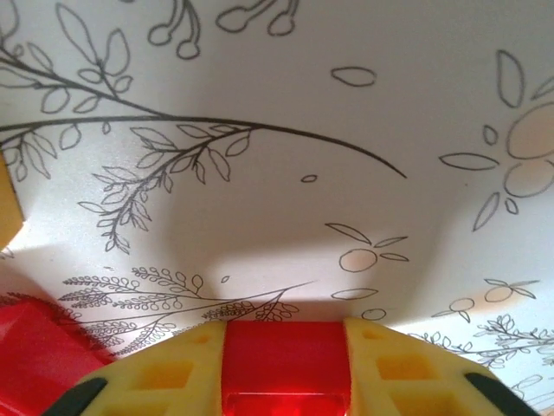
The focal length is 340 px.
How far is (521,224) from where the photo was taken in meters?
0.07

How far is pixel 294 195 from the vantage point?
0.215 ft

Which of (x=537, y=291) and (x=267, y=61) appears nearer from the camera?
(x=267, y=61)

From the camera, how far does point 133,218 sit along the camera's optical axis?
0.227 feet

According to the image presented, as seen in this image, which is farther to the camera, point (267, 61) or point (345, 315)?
point (345, 315)

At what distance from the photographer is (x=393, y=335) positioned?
7.8 cm

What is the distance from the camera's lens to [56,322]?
9.3cm

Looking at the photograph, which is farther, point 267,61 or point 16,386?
point 16,386

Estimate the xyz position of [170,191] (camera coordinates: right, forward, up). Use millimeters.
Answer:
(-21, 65, 3)

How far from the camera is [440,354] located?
69mm

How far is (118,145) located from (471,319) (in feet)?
0.32

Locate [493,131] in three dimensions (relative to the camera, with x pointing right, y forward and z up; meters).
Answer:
(0.037, 0.057, 0.013)

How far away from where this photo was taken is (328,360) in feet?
0.28

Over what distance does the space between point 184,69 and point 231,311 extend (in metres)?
0.06

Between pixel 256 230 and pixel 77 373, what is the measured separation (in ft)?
0.21

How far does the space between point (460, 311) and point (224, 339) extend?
0.06m

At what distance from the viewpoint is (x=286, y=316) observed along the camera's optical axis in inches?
3.58

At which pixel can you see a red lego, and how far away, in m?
(284, 381), 0.080 m
